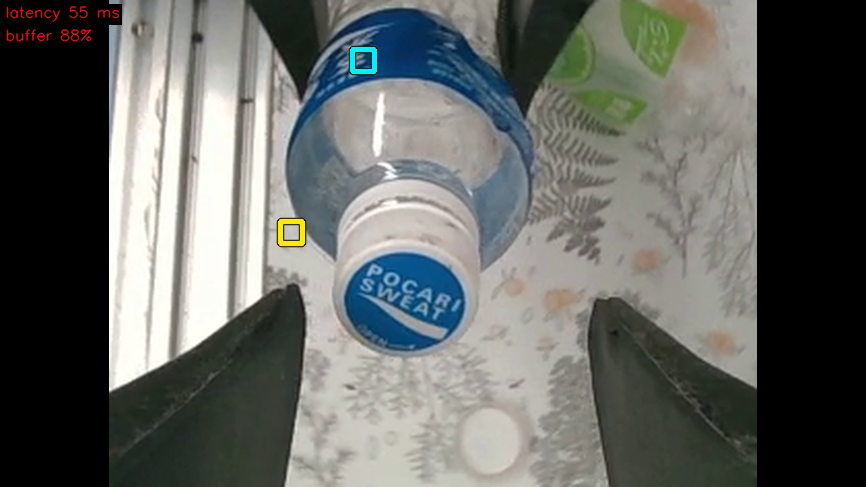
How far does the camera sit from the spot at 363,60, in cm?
19.5 cm
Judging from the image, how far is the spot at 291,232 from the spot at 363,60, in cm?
27.4 cm
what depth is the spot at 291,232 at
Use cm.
45.9 cm
